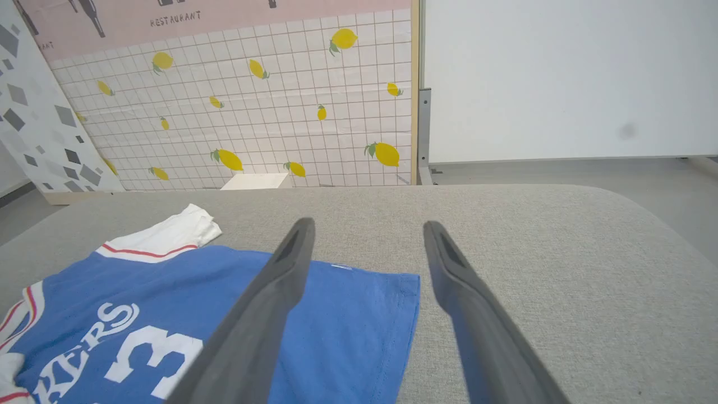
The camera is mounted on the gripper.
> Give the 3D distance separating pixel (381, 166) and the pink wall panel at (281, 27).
47.1 centimetres
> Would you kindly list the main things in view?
Gripper fingers, blue jersey, grey table, lemon-print panel, white board
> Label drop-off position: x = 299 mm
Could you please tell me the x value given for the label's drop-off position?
299 mm
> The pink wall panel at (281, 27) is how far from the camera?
70.0 centimetres
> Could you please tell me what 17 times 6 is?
102
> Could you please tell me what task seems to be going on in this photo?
The gripper seems to be about to handle or fold a blue and white jersey.
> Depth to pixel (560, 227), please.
33.4 centimetres
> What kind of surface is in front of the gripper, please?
A grey tabletop with rounded corners
